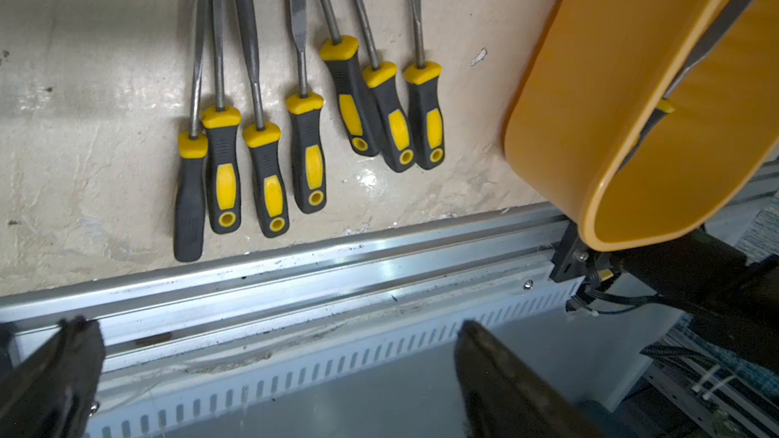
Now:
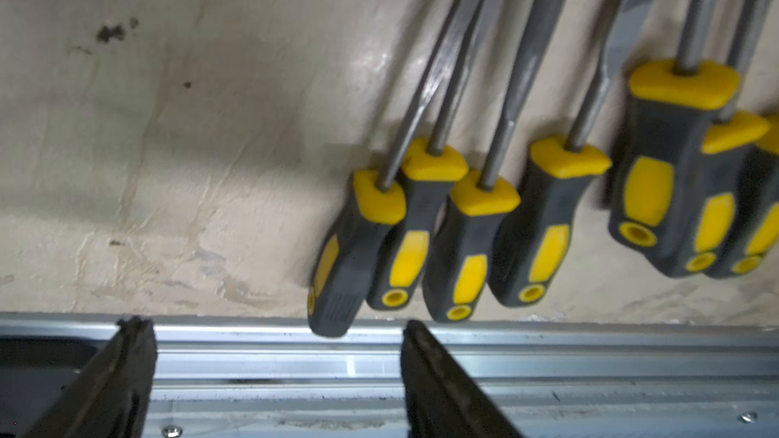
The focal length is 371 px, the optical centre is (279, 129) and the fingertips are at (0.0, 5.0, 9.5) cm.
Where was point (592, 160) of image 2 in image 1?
[313, 100]
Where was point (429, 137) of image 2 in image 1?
[213, 100]
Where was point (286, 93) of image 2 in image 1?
[117, 87]
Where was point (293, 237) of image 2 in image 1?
[152, 193]
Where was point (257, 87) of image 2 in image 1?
[97, 85]
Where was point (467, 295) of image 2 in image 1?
[276, 208]
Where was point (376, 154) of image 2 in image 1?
[189, 120]
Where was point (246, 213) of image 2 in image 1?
[112, 179]
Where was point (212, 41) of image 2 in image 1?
[61, 59]
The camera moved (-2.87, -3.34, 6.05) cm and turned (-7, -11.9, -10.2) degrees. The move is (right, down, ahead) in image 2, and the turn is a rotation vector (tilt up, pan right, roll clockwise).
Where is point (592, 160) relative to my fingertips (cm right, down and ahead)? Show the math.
In image 1: (313, 100)
Lens distortion: small
With the camera's turn undone = (313, 100) rotated by (7, 11.9, 10.2) degrees = (404, 66)
Disparity in x = 404 − 592 = -188 px
Pixels from centre = 404 − 279 = 125 px
Depth = (focal length × move right − pixels from centre × move ahead) / disparity = (371 × (-2.87) − 125 × 6.05) / (-188) = (-1064.77 − 756.25) / (-188) = -1821.02 / (-188) = 9.7 cm
Right of the camera = (x − centre x) × depth / focal length = (592 − 279) × 9.7 / 371 = 8.2 cm
Down from the camera = (y − centre y) × depth / focal length = (160 − 129) × 9.7 / 371 = 0.8 cm
Offset = (right, down, depth) − fingertips = (8.2, 0.8, 9.7) − (0.0, 5.0, 9.5) = (8.2, -4.2, 0.2) cm
Between the fingers? no
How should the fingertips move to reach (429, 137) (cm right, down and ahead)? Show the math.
In image 1: (213, 100)
Lens distortion: small
With the camera's turn undone = (213, 100) rotated by (7, 11.9, 10.2) degrees = (300, 50)
Disparity in x = 300 − 429 = -129 px
Pixels from centre = 300 − 279 = 21 px
Depth = (focal length × move right − pixels from centre × move ahead) / disparity = (371 × (-2.87) − 21 × 6.05) / (-129) = (-1064.77 − 127.05) / (-129) = -1191.82 / (-129) = 9.2 cm
Right of the camera = (x − centre x) × depth / focal length = (429 − 279) × 9.2 / 371 = 3.7 cm
Down from the camera = (y − centre y) × depth / focal length = (137 − 129) × 9.2 / 371 = 0.2 cm
Offset = (right, down, depth) − fingertips = (3.7, 0.2, 9.2) − (0.0, 5.0, 9.5) = (3.7, -4.8, -0.3) cm
Between the fingers? no
